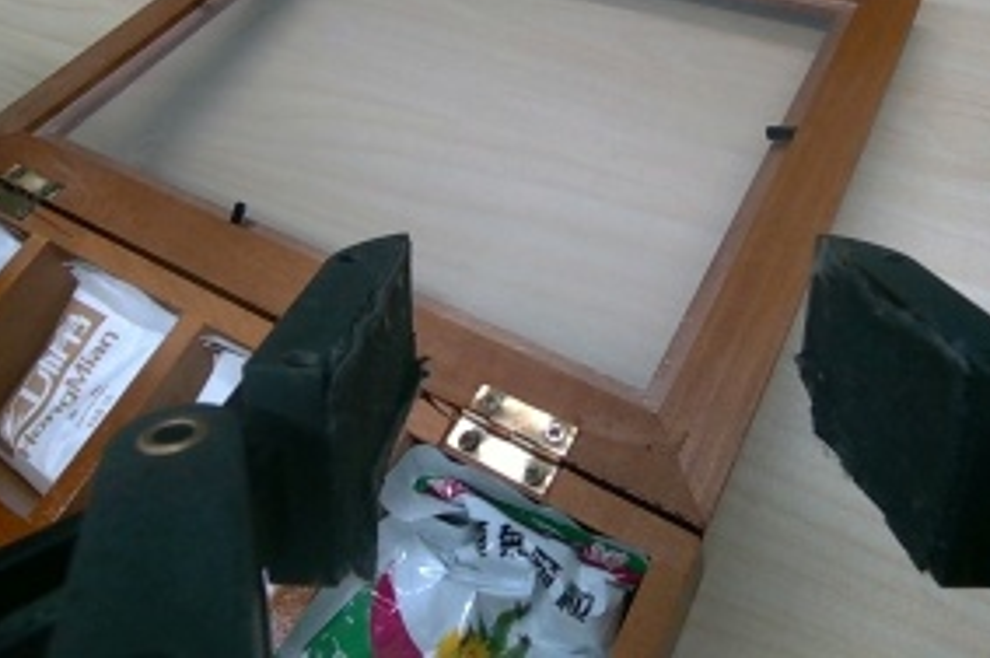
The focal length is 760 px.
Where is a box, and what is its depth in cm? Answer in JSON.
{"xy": [554, 89], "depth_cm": 26.8}
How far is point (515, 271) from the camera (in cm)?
23.4
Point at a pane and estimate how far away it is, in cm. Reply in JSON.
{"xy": [505, 99], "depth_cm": 27.0}
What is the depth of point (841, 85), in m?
0.212
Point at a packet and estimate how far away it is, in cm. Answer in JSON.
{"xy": [117, 323], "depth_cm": 20.9}
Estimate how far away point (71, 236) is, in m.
0.208
